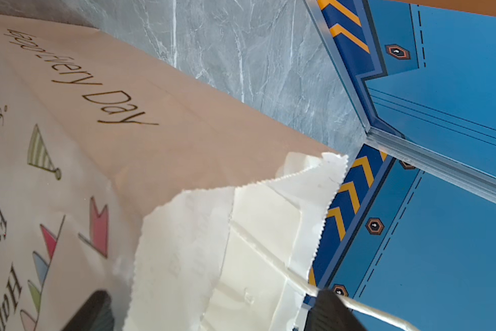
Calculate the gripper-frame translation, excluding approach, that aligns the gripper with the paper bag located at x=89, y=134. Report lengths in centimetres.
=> Needs 4.7 cm to the left and 2.4 cm up to point at the paper bag located at x=89, y=134.
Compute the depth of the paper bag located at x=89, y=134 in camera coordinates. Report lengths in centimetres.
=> 12.7 cm or so.
